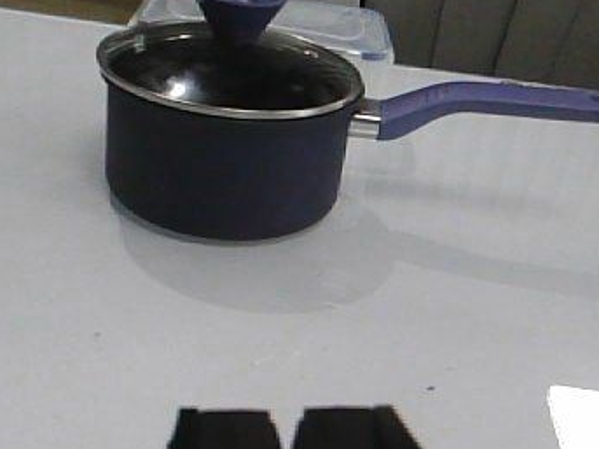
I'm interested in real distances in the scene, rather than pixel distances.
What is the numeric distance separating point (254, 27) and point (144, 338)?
0.216 m

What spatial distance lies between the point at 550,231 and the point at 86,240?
12.85 inches

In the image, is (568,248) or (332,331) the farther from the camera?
(568,248)

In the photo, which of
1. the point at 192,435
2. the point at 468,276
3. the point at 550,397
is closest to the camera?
the point at 192,435

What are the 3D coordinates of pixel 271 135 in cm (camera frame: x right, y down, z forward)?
(-1.6, -5.2, 50.5)

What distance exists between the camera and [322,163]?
0.547 meters

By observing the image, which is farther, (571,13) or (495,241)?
(571,13)

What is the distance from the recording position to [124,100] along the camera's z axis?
1.692 feet

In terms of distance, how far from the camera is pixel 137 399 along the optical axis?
403 millimetres

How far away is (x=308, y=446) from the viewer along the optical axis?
0.105 meters

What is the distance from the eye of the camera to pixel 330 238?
56.6 centimetres

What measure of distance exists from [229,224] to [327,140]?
8.0 centimetres

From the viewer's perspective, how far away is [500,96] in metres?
0.565

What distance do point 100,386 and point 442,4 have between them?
1.309 metres

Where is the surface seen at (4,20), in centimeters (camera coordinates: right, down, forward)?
(-29.6, -20.5, 86.2)

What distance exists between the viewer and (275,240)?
1.814ft

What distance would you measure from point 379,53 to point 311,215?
195 mm

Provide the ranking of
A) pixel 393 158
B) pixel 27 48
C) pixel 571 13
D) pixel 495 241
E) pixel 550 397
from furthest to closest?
pixel 571 13 → pixel 27 48 → pixel 393 158 → pixel 495 241 → pixel 550 397

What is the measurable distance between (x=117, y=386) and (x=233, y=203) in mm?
156

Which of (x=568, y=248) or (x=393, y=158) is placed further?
(x=393, y=158)

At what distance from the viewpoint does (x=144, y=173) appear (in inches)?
20.96

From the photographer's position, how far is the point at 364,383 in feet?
1.439

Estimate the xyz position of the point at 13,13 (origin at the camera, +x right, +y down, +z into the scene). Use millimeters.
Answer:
(-296, -218, 888)
